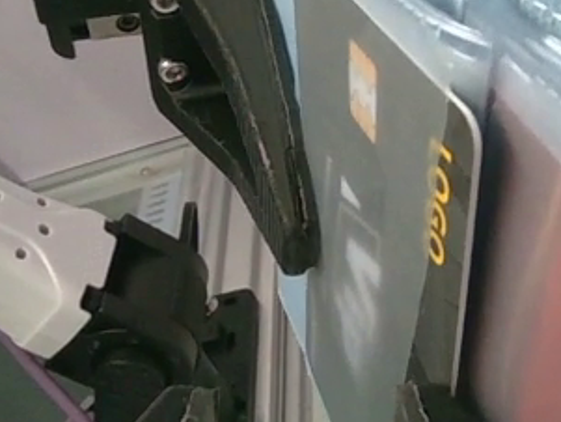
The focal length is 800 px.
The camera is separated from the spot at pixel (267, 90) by 135 mm.
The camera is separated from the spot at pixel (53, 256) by 385 mm.
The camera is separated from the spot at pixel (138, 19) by 187 mm.
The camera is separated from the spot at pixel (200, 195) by 682 mm.
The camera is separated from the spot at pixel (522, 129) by 78 mm.
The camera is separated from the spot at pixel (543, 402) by 88 mm.
